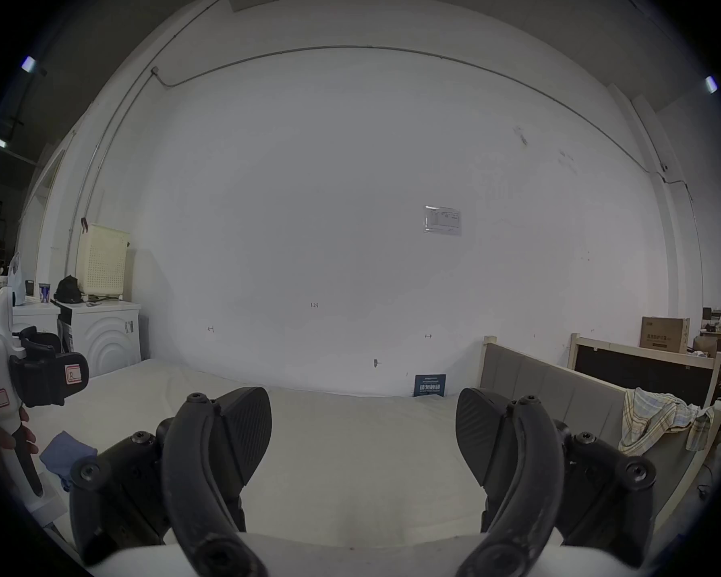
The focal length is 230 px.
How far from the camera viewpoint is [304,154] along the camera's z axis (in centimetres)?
120.6

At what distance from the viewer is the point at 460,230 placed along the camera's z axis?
1193 millimetres

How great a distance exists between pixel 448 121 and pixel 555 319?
152.2 cm

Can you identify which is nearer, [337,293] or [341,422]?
[341,422]

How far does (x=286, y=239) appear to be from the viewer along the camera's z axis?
119.1 centimetres

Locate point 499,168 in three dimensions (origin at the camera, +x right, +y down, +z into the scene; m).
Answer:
(0.923, -0.804, 1.209)

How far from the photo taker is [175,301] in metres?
1.18

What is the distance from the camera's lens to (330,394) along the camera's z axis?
1.10 metres

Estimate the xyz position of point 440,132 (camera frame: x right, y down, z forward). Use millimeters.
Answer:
(519, -1016, 1213)

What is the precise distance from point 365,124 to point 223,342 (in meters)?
1.59

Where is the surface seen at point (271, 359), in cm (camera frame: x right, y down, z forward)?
(-48.7, 38.7, 115.8)

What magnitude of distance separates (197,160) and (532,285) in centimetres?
243.1

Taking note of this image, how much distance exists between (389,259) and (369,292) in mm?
203

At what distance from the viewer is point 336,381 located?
115.4 cm

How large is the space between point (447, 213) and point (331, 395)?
1174mm

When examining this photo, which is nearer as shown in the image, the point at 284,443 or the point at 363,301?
the point at 284,443

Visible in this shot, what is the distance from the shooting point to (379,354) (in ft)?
3.81

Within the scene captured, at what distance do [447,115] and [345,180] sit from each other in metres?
0.90

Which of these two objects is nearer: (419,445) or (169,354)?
(419,445)

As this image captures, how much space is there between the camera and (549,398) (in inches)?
20.89

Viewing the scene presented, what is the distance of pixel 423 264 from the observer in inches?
46.67

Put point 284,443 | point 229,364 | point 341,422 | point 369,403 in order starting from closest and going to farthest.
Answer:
point 284,443
point 341,422
point 369,403
point 229,364

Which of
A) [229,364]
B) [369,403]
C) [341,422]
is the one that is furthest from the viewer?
[229,364]
